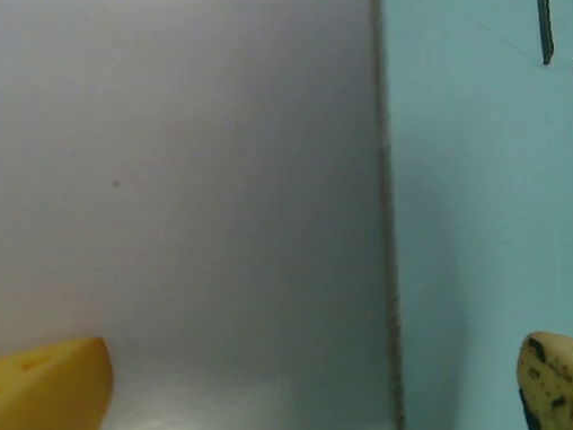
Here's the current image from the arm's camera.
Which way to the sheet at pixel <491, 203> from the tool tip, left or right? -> right
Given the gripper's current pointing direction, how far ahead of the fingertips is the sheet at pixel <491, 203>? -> 3.2 inches
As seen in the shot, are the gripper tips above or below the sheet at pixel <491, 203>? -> below
